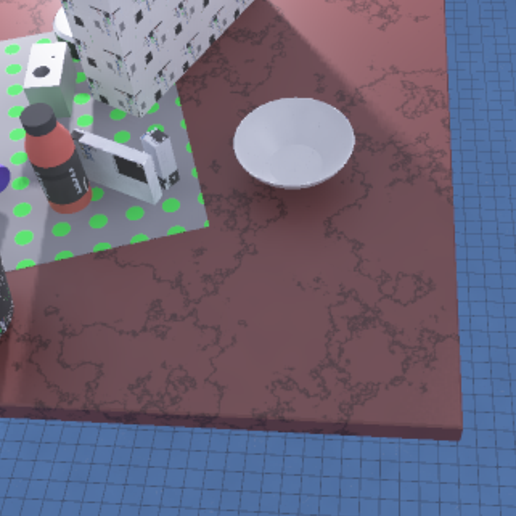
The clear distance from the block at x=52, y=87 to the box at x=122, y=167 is 85 mm.
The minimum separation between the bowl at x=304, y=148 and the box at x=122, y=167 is 79 mm.
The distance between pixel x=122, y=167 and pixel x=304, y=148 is 188 mm.
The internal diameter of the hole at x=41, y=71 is 19 mm.
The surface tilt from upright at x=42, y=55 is 90°.
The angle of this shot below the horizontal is 54°.
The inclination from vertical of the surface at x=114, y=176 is 0°.
